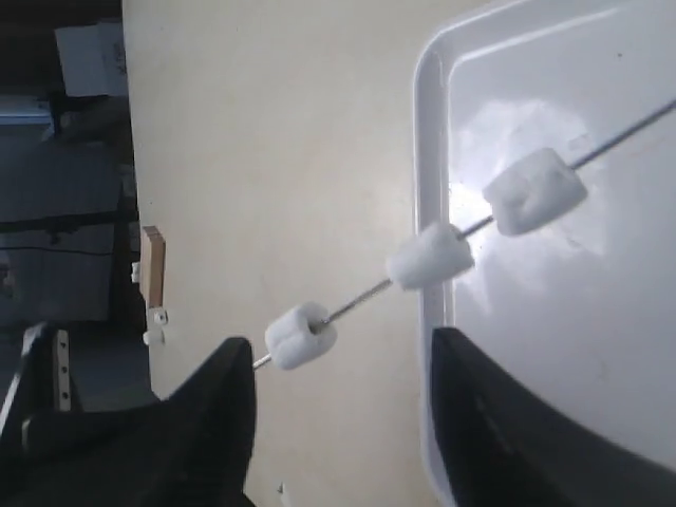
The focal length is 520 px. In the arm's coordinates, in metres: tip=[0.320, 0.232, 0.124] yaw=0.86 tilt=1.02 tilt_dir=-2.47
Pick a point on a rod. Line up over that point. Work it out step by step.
Rod: pixel (665, 110)
Where the gripper would land: (656, 290)
Error right in the image ≈ -0.004 m
Error up in the image ≈ 0.065 m
Image right, in the arm's axes = (cos(yaw), sin(yaw)) = (cos(0.86), sin(0.86)) = (0.652, 0.758)
Image up, in the arm's axes = (-sin(yaw), cos(yaw)) = (-0.758, 0.652)
Move = error right · image right + error up · image up = -0.004 · (0.652, 0.758) + 0.065 · (-0.758, 0.652) = (-0.052, 0.039) m
Target = tip + move = (0.320, 0.232) + (-0.052, 0.039) = (0.268, 0.271) m
Distance to move = √((-0.052)² + 0.039²) = 0.065 m
Lined up already (within 0.02 m)? 0.065 ≥ 0.02, so no
